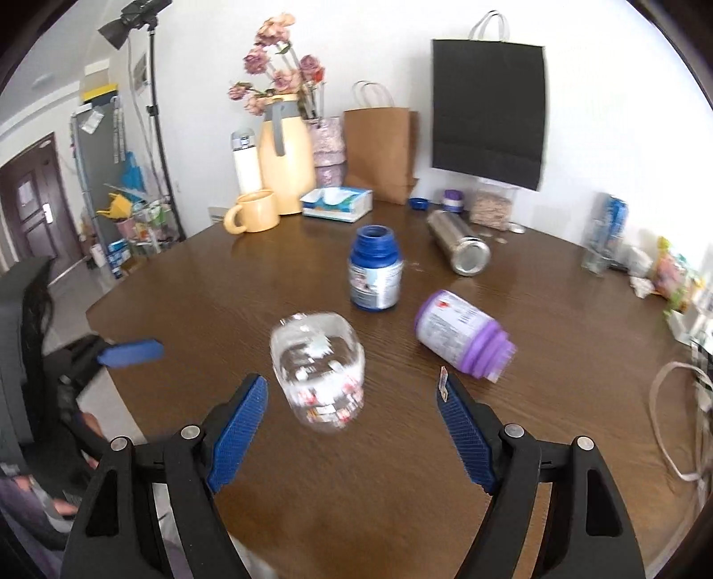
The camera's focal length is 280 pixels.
From the spot at pixel <538, 348>, how far is the spot at pixel <245, 434>?
[a] 28.0 in
[b] 59.2 in
[c] 125.2 in
[d] 13.2 in
d

Is it the spot at pixel <356, 126> or the spot at pixel <132, 220> that's farther from the camera?
[a] the spot at pixel <356, 126>
[b] the spot at pixel <132, 220>
b

the depth at the spot at pixel <413, 377>?
[a] 15.4 in
[b] 10.6 in
[c] 22.4 in
b

The spot at pixel <245, 434> or the spot at pixel <434, 403>, farther from camera?
[a] the spot at pixel <434, 403>
[b] the spot at pixel <245, 434>
a

How far is the spot at pixel <538, 348> from where the picture was taken?
[a] 11.1 in
[b] 1.6 in
[c] 3.0 in
[d] 5.8 in
a

